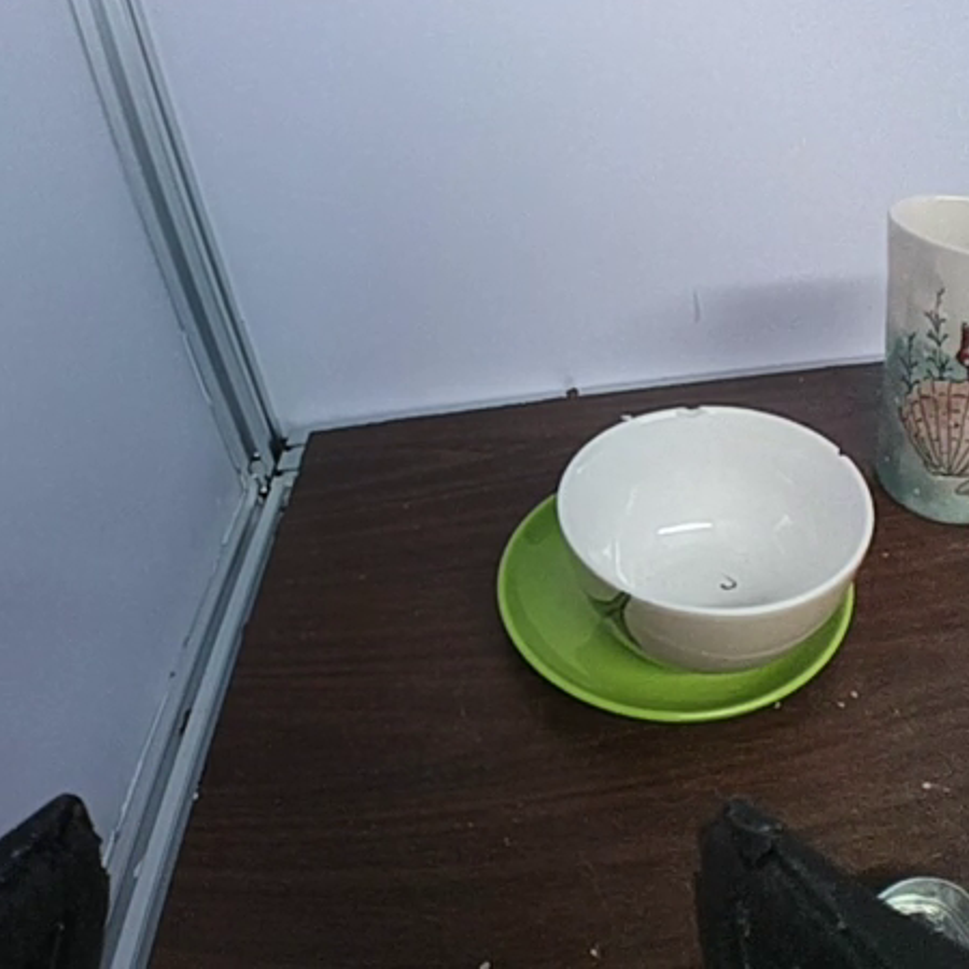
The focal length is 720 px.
How far ahead, along the approach direction, is the white bowl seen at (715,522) from the gripper fingers in mm?
192 mm
Along the direction of approach, how far does the green saucer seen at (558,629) lie ahead of the tips in mm?
170 mm
What lateral offset do the fingertips have to make up to be aligned with the white bowl in mm?
134 mm right
The gripper needs to line up with the green saucer; what side-to-side move does that take in mm?
64 mm right
